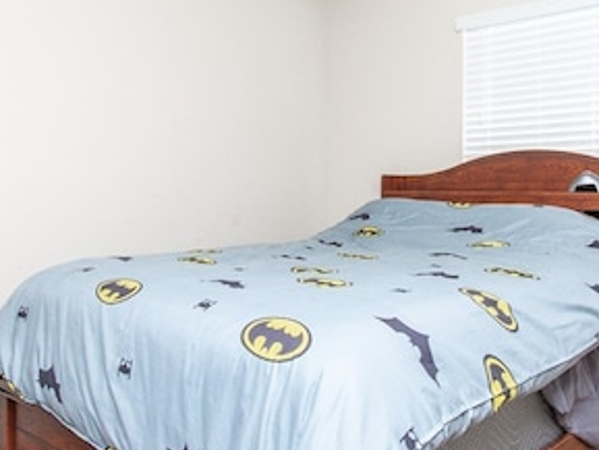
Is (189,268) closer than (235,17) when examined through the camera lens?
Yes

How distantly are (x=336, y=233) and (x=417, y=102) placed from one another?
987mm

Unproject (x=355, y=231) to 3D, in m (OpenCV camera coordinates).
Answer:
(0.27, 0.02, 3.05)

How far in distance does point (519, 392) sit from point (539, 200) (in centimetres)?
159

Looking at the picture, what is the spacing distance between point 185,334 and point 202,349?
71mm

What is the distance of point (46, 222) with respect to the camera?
9.53 ft

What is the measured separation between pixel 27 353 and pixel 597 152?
95.2 inches

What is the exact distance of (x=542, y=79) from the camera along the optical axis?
9.82 ft

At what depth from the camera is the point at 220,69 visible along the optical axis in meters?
3.48

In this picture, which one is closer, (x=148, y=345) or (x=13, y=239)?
(x=148, y=345)

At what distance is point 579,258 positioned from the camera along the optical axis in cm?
213

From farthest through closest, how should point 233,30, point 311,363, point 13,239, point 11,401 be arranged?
point 233,30 > point 13,239 > point 11,401 > point 311,363

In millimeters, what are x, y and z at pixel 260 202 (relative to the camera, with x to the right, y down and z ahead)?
(-216, -142, 3718)

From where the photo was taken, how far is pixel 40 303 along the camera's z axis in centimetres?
184

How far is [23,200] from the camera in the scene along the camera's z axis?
111 inches

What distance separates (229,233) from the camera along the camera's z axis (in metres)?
3.58

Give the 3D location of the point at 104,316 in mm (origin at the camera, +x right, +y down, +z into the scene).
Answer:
(-461, 213, 1602)

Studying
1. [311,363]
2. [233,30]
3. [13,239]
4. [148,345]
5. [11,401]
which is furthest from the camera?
[233,30]

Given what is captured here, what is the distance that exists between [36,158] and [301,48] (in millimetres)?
1744

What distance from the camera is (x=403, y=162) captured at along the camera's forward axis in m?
3.63

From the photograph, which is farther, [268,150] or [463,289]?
[268,150]

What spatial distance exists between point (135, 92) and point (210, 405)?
220 cm

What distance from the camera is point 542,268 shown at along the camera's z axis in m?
1.95
